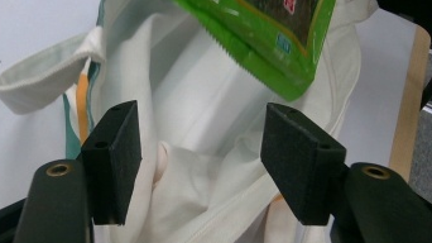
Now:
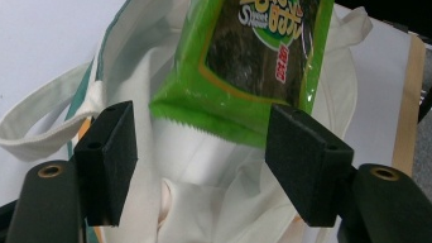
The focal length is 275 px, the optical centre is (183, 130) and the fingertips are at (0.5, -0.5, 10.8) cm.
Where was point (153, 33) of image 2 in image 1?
[156, 3]
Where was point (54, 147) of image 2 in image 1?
[51, 96]
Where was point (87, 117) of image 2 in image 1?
[86, 59]
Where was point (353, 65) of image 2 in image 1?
[357, 39]
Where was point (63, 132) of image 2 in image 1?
[60, 74]
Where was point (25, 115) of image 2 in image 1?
[24, 75]
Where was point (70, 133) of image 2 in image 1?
[67, 79]
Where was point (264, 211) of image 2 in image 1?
[261, 176]
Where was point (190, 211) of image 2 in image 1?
[186, 175]
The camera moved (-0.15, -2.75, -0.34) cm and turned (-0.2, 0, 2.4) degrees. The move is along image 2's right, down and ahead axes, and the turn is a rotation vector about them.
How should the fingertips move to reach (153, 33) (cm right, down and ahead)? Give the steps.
Same point in image 1: (156, 3)
Lens distortion: small
Corrected for the turn = (156, 3) rotated by (0.2, 0, -2.4) degrees = (151, 3)
Disparity in y = 3 - 33 = -30 px
Pixels from centre = 3 - 130 = -127 px
Depth = (focal length · move down - pixels from centre · move ahead) / disparity = (275 · (-2.75) - (-127) · (-0.34)) / (-30) = (-756.25 - 43.18) / (-30) = -799.43 / (-30) = 26.6 cm
Right of the camera = (x - centre x) · depth / focal length = (153 - 183) · 26.6 / 275 = -2.9 cm
Down from the camera = (y - centre y) · depth / focal length = (33 - 130) · 26.6 / 275 = -9.4 cm
From the fingertips = (right, down, depth) - fingertips = (-2.9, -9.4, 26.6) - (0.5, -0.5, 10.8) = (-3.4, -8.9, 15.8) cm
Is that point where the fingertips would close? no
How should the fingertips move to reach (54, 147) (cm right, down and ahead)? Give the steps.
Same point in image 1: (51, 96)
Lens distortion: small
Corrected for the turn = (51, 96) rotated by (0.2, 0, -2.4) degrees = (50, 101)
Disparity in y = 101 - 147 = -46 px
Pixels from centre = 101 - 130 = -29 px
Depth = (focal length · move down - pixels from centre · move ahead) / disparity = (275 · (-2.75) - (-29) · (-0.34)) / (-46) = (-756.25 - 9.86) / (-46) = -766.11 / (-46) = 16.7 cm
Right of the camera = (x - centre x) · depth / focal length = (54 - 183) · 16.7 / 275 = -7.8 cm
Down from the camera = (y - centre y) · depth / focal length = (147 - 130) · 16.7 / 275 = 1.0 cm
From the fingertips = (right, down, depth) - fingertips = (-7.8, 1.0, 16.7) - (0.5, -0.5, 10.8) = (-8.3, 1.5, 5.9) cm
Is that point where the fingertips would close? no
